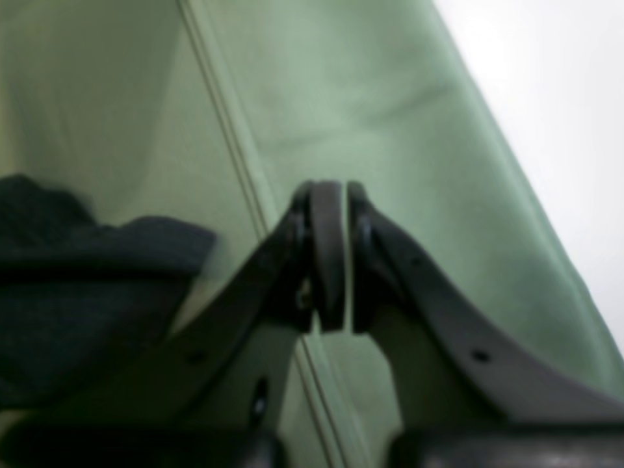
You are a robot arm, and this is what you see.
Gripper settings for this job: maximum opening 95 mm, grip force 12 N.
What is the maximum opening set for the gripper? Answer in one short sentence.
The maximum opening is set to 95 mm.
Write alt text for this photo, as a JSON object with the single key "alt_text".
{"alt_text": "Close-up view of a dark gripper over a green fabric-like surface with a diagonal seam, with a dark folded cloth-like item at the left."}
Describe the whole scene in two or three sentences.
A dark gripper reaches up from the bottom of the view over a green fabric-like surface with a seam or stripe running diagonally across it. A dark, folded piece of what looks like cloth lies at the left. The upper right corner is plain white.
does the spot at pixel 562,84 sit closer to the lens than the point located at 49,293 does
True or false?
false
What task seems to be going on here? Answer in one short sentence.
The gripper seems to be handling or approaching fabric, though the exact task isn't clear.
